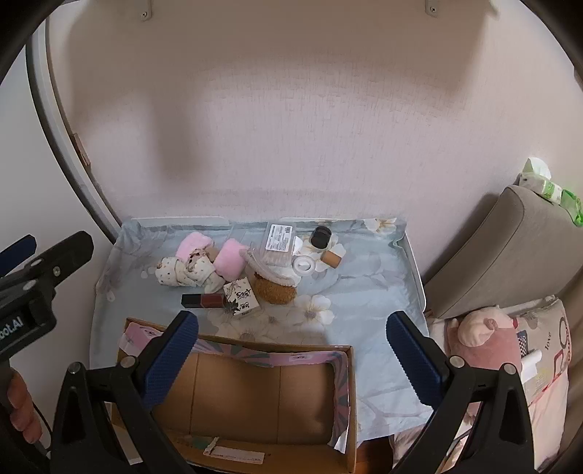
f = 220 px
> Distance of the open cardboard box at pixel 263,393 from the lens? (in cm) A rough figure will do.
29
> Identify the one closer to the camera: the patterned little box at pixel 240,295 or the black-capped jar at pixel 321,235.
patterned little box
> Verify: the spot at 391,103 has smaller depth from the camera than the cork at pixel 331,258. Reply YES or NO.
YES
